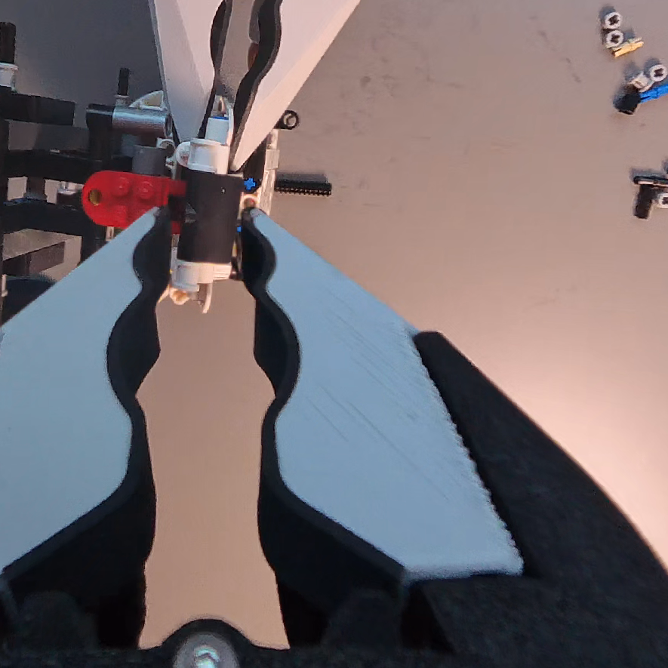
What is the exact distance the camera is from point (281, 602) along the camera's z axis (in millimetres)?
396

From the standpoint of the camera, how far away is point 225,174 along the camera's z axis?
0.543 ft

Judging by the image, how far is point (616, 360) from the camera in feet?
1.202

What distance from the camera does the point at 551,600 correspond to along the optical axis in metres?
0.069

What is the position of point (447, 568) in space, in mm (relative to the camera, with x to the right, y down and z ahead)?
(10, 24, 70)

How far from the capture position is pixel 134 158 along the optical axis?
0.542ft

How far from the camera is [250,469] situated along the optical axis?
1.220 ft

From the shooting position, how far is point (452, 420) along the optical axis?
88 mm

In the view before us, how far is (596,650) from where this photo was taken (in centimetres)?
6.6

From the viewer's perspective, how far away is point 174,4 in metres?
0.156
